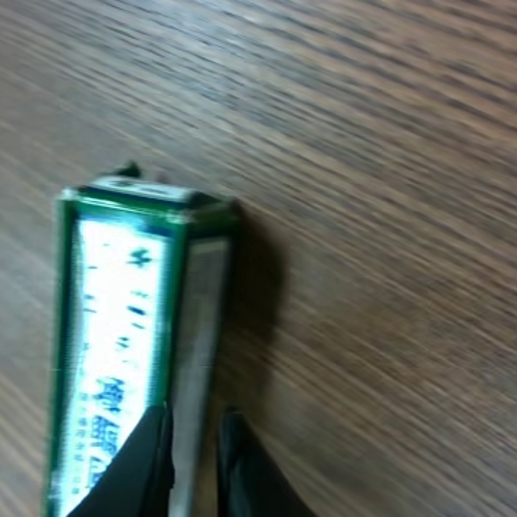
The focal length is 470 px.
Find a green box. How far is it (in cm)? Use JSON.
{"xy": [145, 231], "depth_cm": 9.5}
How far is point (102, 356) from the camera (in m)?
0.107
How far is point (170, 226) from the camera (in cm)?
9.2
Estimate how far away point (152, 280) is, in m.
0.096
